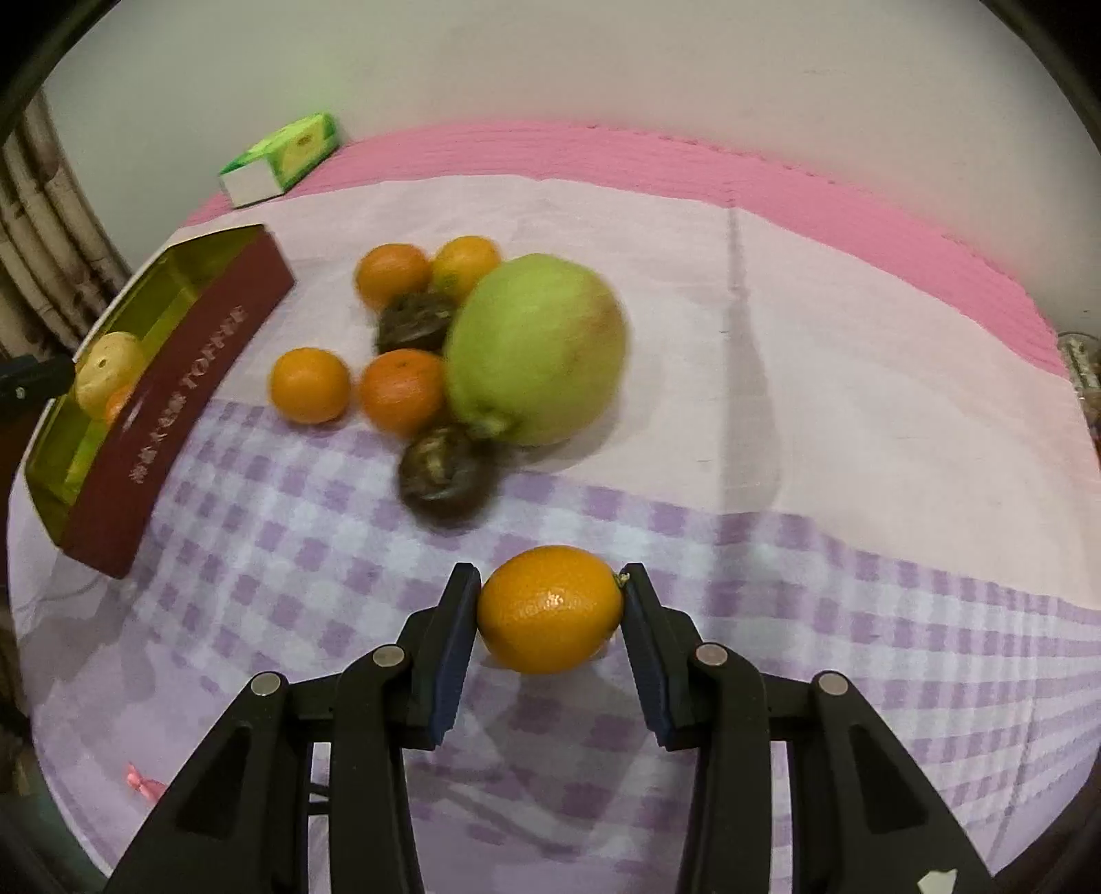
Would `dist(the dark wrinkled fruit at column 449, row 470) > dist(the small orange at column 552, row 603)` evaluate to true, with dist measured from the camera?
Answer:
yes
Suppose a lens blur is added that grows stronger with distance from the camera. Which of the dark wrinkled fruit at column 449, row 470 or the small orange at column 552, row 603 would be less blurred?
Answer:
the small orange
